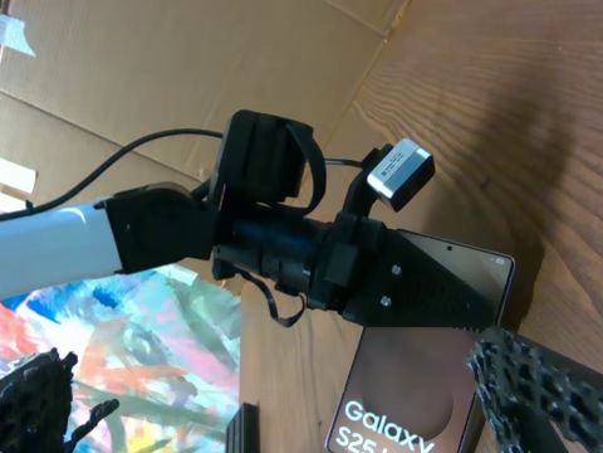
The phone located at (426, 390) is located 207 millimetres from the end effector's fingertips.
